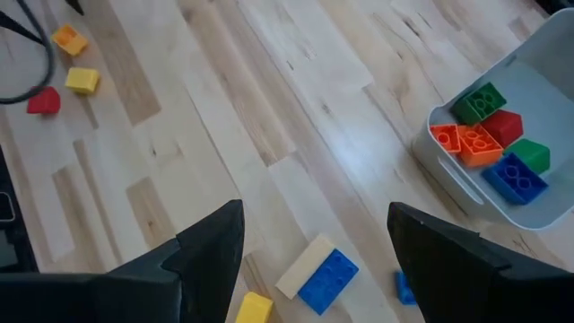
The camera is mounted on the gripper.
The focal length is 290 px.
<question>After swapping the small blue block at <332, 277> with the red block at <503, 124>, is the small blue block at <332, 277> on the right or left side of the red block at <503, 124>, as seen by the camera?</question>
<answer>right</answer>
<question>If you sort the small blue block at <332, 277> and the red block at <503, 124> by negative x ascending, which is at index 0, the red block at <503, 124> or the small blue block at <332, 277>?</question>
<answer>the red block</answer>
